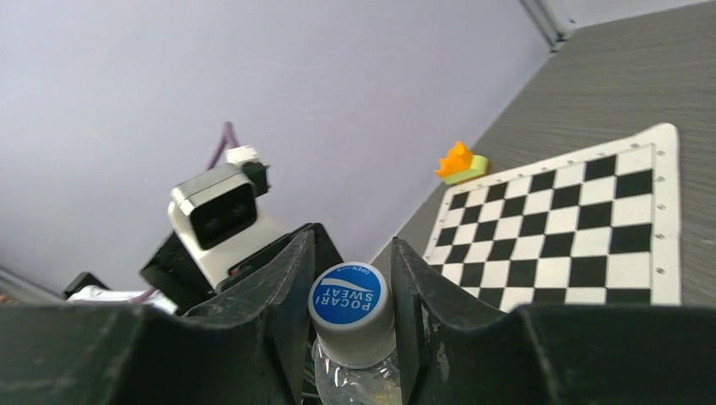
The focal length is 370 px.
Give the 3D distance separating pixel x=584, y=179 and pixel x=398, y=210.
Looks like 388 millimetres.
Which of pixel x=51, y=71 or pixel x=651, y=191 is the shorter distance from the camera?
Pretty sure it's pixel x=651, y=191.
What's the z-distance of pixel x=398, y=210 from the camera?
It's 782 millimetres away.
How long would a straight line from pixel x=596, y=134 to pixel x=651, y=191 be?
~134 millimetres
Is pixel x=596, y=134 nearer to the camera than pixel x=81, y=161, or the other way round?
That would be pixel x=596, y=134.
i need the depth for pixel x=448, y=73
About 735 millimetres.
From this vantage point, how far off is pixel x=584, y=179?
Looks like 454 millimetres.
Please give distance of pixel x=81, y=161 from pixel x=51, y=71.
Around 143 millimetres.
